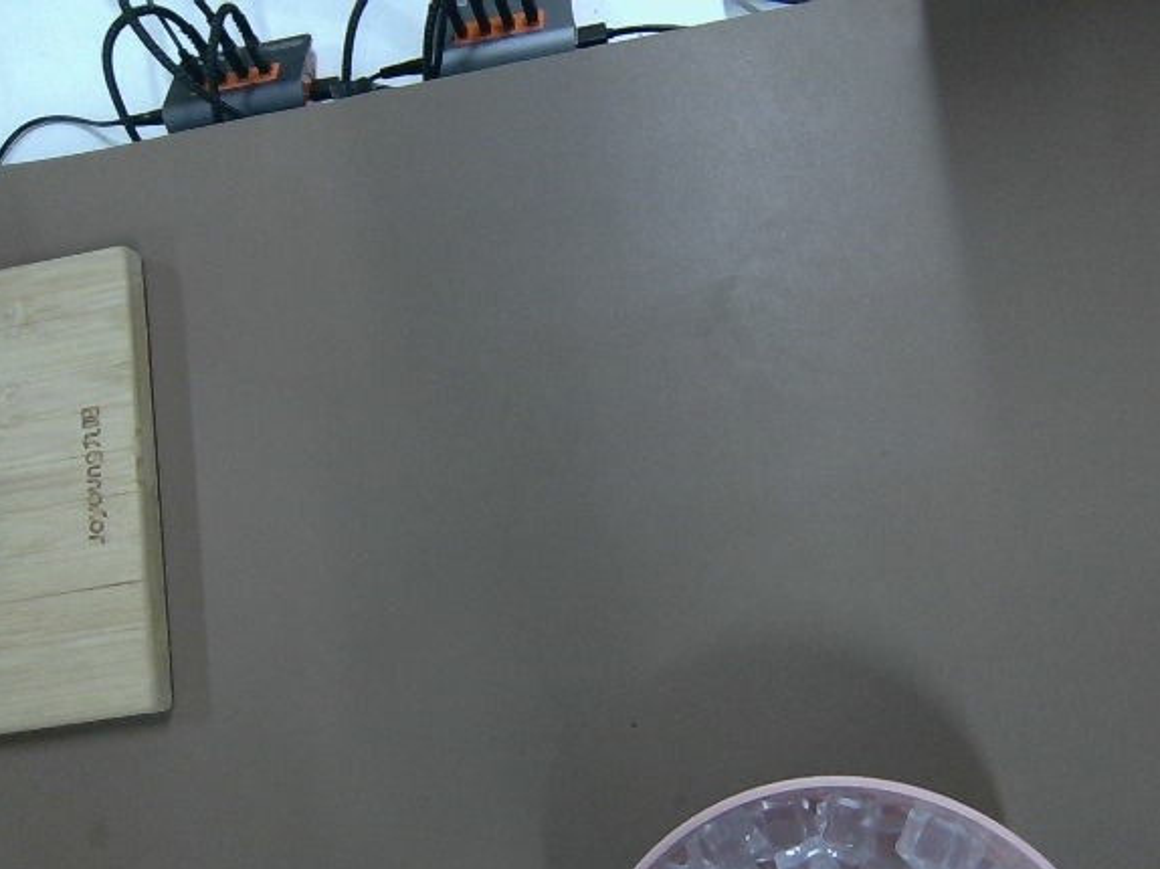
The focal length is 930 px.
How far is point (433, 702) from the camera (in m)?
0.449
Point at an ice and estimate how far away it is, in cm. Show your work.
Position in the image: (938, 847)
Edges: (901, 834), (981, 862)
Apparent size = sqrt((981 - 901)^2 + (862 - 834)^2) = 85 px
Actual size: about 3.1 cm
Distance from the camera = focal length * actual size / apparent size = 930 * 3.1 / 85 = 33.9 cm
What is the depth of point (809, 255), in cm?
45.7
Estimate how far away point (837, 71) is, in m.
0.468
